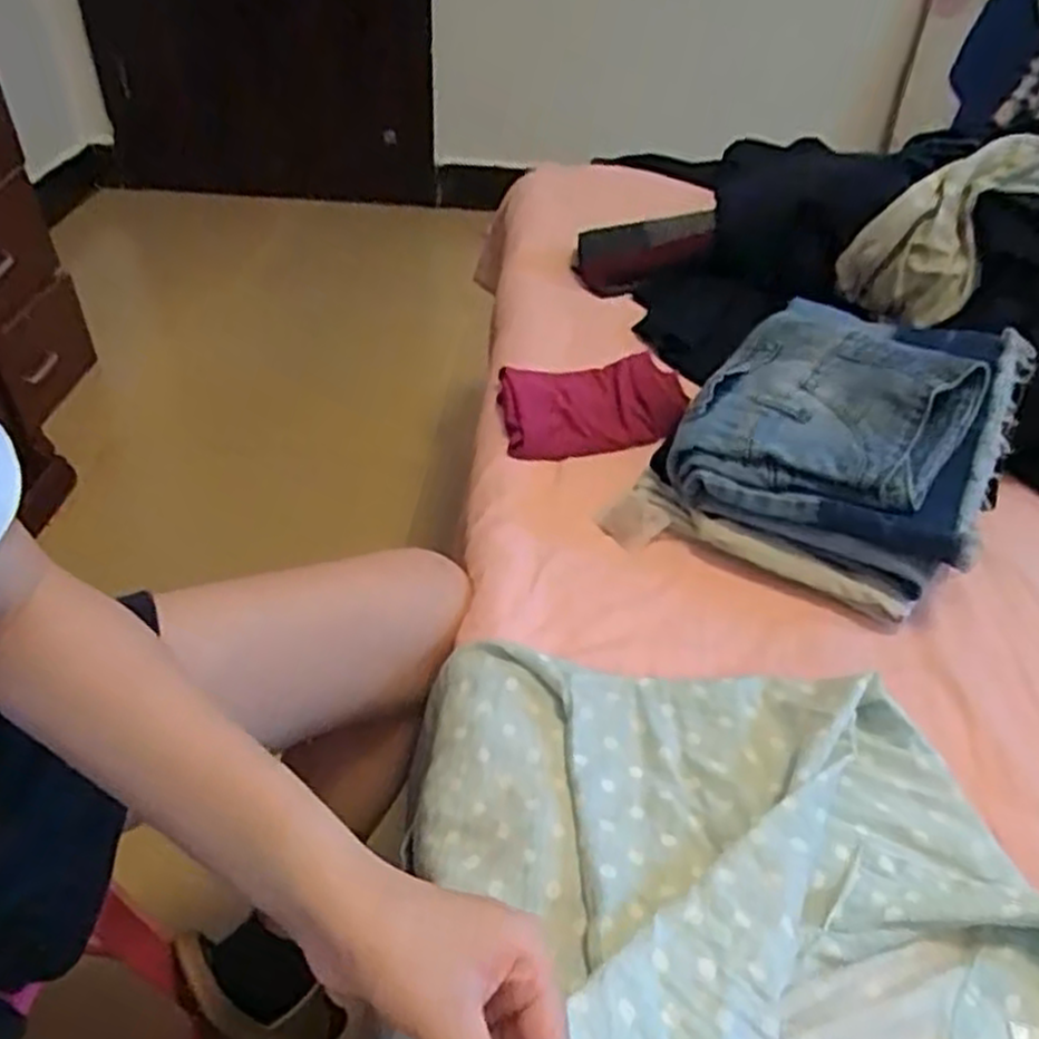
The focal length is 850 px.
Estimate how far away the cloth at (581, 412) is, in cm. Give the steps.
Endpoints: (501, 417), (688, 396)
Physical span ≈ 16.9 cm
Span in the image = √((688 − 501)² + (417 − 396)²) = 188 px
Distance = focal length × physical span / span in the image = 850 × 16.9 / 188 = 76.4 cm
